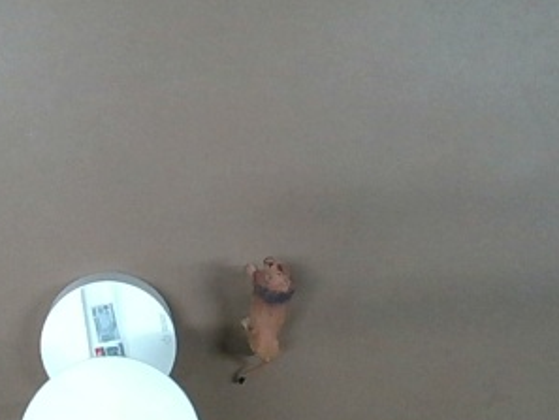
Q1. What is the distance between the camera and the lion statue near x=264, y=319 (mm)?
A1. 625 mm.

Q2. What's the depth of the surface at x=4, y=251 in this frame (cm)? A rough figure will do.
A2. 61 cm.

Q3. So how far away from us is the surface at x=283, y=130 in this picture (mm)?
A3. 654 mm.

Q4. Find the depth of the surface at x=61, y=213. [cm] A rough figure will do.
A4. 62 cm.

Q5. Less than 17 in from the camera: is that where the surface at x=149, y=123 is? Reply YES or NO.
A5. NO.

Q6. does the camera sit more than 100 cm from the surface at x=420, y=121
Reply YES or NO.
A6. NO.

